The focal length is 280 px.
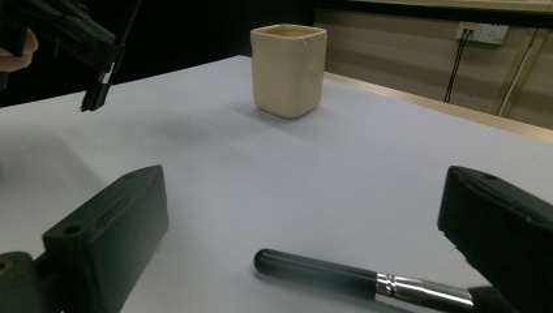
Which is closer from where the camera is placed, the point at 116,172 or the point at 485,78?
the point at 116,172

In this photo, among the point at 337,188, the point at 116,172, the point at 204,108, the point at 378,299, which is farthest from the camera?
the point at 204,108

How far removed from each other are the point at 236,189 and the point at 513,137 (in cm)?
34.4

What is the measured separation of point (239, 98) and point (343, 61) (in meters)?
1.323

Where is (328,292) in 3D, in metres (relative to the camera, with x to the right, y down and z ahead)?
(0.034, 0.088, 0.182)

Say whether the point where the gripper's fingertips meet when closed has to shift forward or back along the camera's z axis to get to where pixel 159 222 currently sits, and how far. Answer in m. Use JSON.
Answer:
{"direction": "back", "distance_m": 0.031}

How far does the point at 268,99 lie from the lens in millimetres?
390

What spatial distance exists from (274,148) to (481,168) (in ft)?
0.723

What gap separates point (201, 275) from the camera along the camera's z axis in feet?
0.632

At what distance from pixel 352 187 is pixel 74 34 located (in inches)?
10.01

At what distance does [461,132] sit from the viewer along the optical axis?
358mm

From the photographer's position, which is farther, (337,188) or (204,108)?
(204,108)

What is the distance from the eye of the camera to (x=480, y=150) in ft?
1.060

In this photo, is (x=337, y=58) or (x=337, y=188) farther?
(x=337, y=58)

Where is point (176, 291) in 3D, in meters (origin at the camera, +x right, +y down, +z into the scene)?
(-0.064, 0.088, 0.183)

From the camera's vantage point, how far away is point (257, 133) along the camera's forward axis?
360mm

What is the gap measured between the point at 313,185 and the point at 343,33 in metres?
1.494

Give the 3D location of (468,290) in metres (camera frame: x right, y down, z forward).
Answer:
(0.113, 0.079, 0.164)

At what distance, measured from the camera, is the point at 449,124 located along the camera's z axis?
0.377m

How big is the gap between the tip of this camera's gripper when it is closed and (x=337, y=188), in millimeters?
166

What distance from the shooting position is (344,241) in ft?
0.710

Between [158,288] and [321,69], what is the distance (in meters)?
0.318

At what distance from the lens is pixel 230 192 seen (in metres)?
0.266

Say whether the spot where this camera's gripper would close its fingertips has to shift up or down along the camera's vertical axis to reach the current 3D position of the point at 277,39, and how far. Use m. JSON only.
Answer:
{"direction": "up", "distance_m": 0.145}

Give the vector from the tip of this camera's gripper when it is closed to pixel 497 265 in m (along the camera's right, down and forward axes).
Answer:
(0.046, 0.020, -0.043)

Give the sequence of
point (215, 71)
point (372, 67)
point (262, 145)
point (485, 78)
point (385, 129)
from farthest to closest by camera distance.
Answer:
point (372, 67), point (485, 78), point (215, 71), point (385, 129), point (262, 145)

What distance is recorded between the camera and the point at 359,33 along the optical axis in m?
1.492
